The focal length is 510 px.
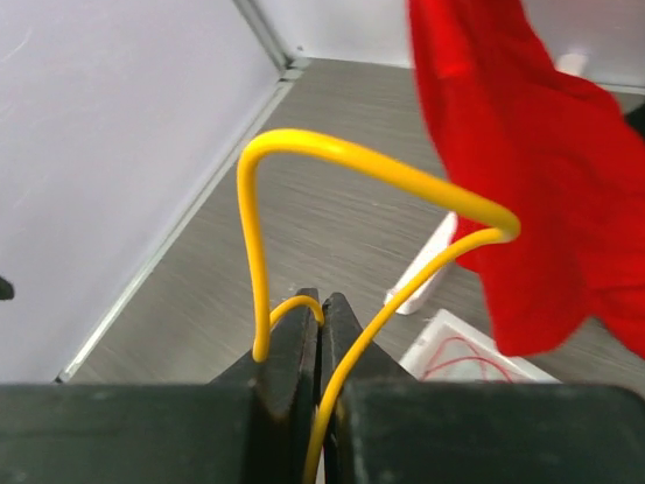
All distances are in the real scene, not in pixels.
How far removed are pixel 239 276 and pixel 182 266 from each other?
11.0 centimetres

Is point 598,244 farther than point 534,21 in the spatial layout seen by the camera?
No

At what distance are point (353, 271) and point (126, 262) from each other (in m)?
0.426

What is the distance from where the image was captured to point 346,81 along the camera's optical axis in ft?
2.581

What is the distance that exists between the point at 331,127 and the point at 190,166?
0.268 meters

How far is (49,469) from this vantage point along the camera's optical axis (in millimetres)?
31

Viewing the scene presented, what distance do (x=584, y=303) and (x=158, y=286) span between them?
22.56 inches

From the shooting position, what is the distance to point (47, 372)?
0.777 metres

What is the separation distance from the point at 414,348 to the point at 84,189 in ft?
1.822

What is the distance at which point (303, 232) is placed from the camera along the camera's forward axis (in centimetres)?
65.8

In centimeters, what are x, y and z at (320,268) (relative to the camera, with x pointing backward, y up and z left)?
(-61.5, -3.2, 0.3)

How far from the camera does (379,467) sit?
3.2cm

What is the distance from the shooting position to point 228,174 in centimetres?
79.4

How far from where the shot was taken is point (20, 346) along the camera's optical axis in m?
0.737

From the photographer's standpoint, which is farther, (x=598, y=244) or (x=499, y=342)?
(x=598, y=244)

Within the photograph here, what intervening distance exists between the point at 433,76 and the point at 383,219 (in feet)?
1.336

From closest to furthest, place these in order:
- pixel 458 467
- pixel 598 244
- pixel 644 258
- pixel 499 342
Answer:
pixel 458 467
pixel 499 342
pixel 644 258
pixel 598 244

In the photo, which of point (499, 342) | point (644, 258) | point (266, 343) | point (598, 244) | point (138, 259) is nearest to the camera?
point (266, 343)

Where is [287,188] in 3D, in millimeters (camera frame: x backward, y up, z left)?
(-715, 76, 49)

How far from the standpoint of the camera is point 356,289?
0.575 m

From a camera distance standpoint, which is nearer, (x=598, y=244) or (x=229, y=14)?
(x=598, y=244)

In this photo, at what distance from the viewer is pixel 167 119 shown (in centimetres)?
80.5

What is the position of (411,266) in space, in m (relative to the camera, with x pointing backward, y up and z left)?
(-0.536, -0.026, -0.094)
